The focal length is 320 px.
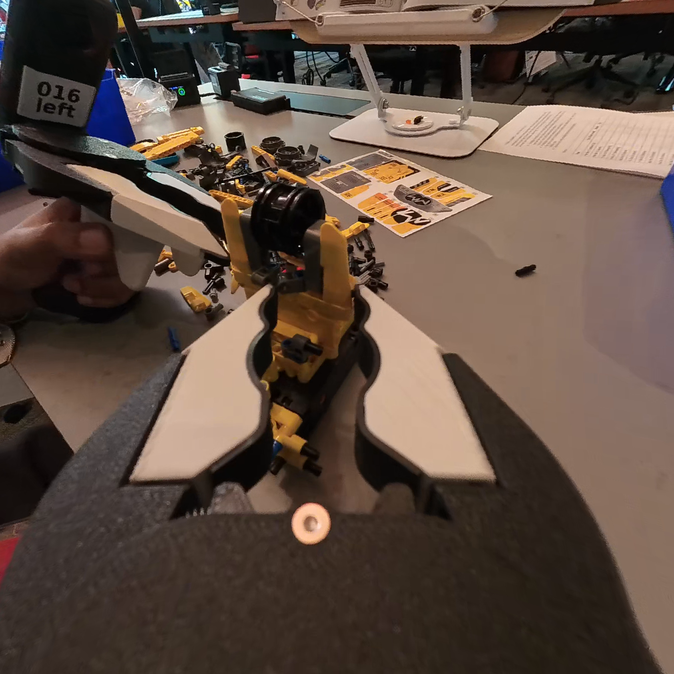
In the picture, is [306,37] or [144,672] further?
[306,37]

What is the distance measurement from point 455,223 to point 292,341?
248 millimetres

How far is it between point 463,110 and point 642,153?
0.221 meters

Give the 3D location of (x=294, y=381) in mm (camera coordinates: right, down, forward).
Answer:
(-24, 24, 174)

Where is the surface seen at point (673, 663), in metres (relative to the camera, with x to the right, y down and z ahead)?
(0.120, 0.116, 0.129)

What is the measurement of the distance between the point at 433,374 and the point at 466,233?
265 mm

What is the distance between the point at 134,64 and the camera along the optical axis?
262.5 cm

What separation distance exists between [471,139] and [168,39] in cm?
317.1

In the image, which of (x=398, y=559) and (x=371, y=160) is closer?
(x=398, y=559)

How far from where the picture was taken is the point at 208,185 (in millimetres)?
385

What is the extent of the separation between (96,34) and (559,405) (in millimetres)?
346

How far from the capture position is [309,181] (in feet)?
1.317

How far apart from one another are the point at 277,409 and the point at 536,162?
0.446 meters

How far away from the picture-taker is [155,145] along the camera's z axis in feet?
1.533

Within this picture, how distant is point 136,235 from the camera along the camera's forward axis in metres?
0.178

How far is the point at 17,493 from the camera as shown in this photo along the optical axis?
0.275 m

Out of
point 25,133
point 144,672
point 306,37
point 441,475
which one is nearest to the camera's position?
point 144,672

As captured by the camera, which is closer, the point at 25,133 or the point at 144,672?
the point at 144,672

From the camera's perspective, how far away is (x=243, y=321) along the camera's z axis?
10.7 cm

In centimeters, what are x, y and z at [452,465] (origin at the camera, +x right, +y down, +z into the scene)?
(2.3, 2.6, 6.8)

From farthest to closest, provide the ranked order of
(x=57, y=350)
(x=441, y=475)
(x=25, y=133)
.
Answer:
1. (x=57, y=350)
2. (x=25, y=133)
3. (x=441, y=475)

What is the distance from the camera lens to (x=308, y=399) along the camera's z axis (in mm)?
168

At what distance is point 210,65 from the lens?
9.152ft
